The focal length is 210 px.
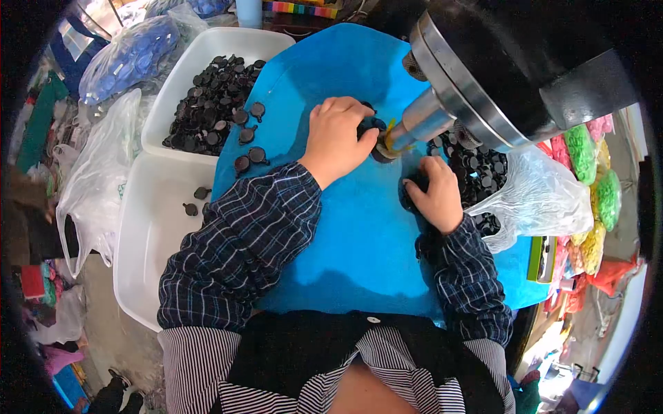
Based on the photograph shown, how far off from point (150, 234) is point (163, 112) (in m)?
0.262

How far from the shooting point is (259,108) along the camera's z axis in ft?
1.000

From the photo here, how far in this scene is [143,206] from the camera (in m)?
0.334

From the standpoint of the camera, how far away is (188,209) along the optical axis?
352 millimetres

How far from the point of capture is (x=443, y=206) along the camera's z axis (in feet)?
0.901

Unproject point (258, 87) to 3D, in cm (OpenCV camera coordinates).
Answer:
(-12.6, -21.5, 31.2)

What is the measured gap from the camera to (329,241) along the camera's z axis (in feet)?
0.986

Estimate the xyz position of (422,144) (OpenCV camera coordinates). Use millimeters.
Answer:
(178, -126, 368)

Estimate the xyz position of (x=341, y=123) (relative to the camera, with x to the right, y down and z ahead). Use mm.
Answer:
(14, -107, 246)

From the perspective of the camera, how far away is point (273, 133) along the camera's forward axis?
1.018 ft

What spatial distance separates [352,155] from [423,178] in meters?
0.132

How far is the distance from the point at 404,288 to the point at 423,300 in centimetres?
4.8

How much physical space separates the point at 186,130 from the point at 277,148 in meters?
0.219

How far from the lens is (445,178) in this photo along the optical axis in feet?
0.920

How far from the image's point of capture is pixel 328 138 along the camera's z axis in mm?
250

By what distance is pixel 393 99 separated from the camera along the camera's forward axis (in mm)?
331
